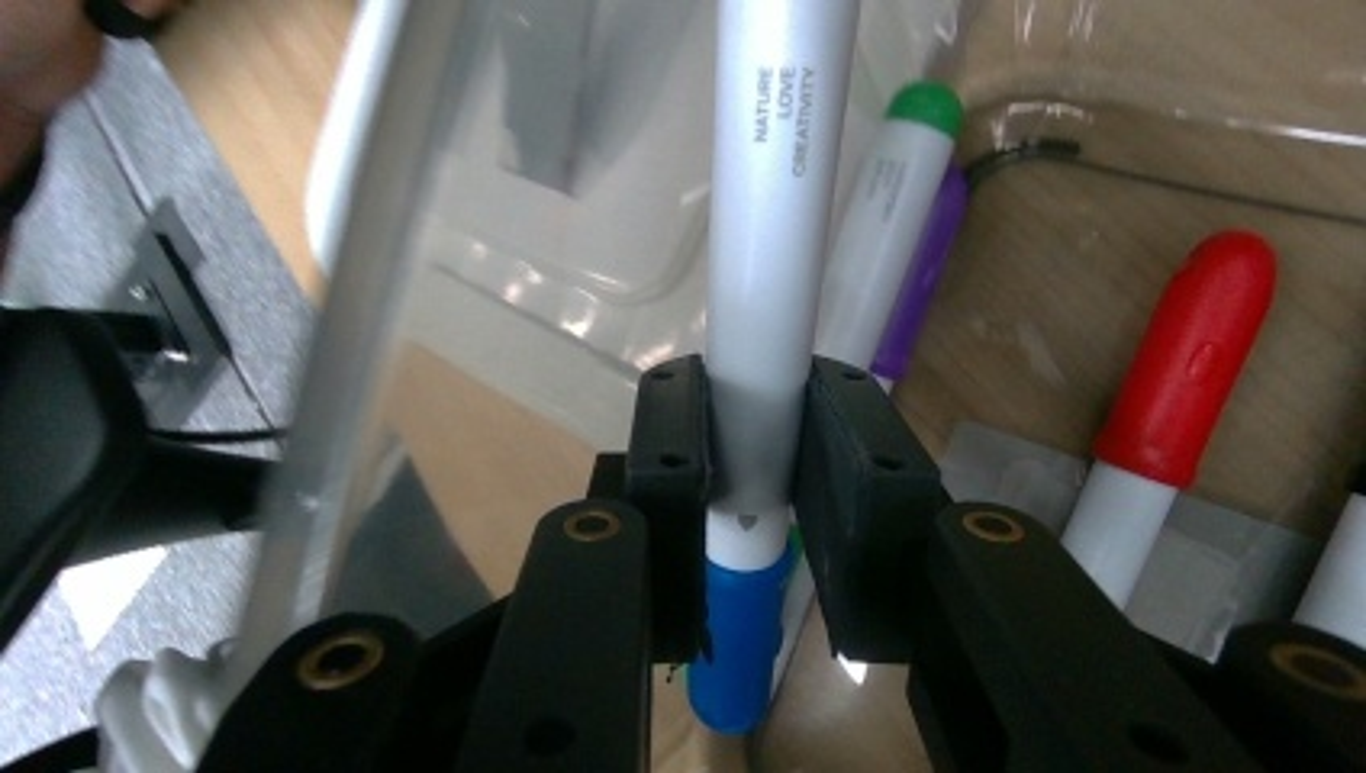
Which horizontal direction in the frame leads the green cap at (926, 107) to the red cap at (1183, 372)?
right
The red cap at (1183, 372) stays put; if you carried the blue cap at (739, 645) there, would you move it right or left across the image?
right
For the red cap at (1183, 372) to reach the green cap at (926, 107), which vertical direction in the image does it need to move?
up
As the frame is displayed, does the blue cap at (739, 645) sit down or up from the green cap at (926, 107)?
down
